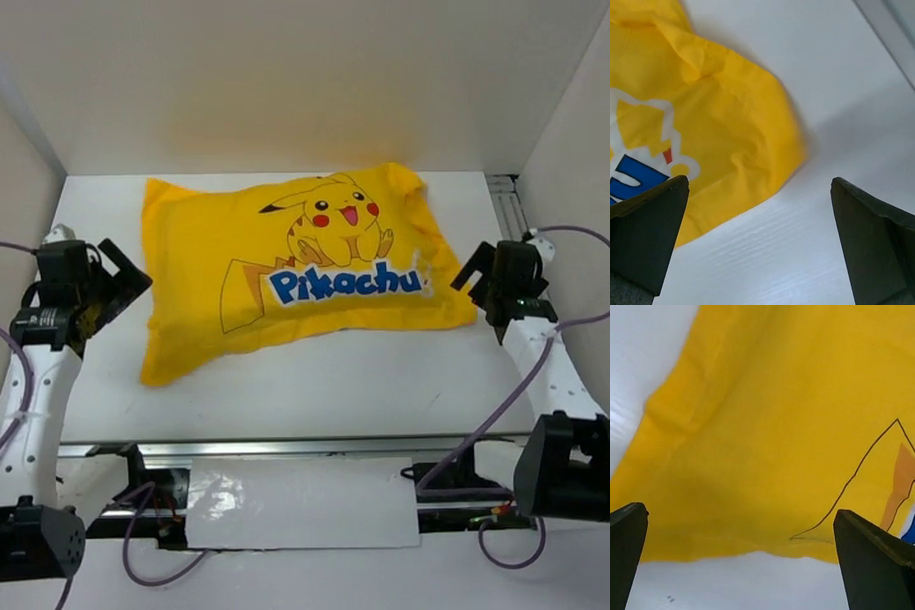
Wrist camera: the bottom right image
Operator: Is the gap between the camera and point (766, 464) smaller than 20 centimetres?
Robot: no
Operator: Tell me the distance from the viewpoint to the pillowcase located at (824, 411). Report lengths in cm.
Robot: 33.5 centimetres
Operator: Determine whether point (838, 318) is located at a distance greater than 20 centimetres from the camera.
Robot: yes
